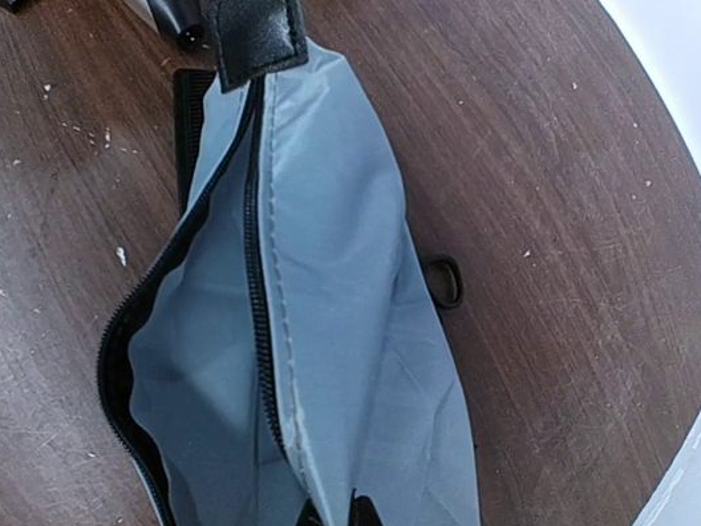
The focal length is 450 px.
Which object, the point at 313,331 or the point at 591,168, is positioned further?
the point at 591,168

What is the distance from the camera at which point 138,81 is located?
20.7 centimetres

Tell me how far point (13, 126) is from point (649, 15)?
1.921 feet

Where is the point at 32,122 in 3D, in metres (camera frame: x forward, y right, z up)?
(0.183, -0.162, 0.073)

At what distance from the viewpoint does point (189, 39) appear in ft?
0.698

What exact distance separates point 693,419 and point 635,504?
11.6 cm

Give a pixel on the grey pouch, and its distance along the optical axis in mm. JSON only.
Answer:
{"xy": [313, 291], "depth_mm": 84}

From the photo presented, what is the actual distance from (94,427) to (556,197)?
1.025 feet

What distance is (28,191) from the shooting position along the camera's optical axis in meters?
0.178

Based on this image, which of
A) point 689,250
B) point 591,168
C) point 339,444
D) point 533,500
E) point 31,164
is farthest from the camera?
point 689,250

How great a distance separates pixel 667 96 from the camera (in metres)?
0.408

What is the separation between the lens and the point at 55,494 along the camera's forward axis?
0.158 metres

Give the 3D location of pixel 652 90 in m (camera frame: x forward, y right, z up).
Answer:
(0.392, 0.331, 0.188)

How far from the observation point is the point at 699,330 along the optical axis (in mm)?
347

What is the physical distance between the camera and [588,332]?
0.283 metres

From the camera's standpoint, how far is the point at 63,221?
18.3cm

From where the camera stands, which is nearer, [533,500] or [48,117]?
[48,117]

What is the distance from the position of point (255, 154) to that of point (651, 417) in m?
0.371
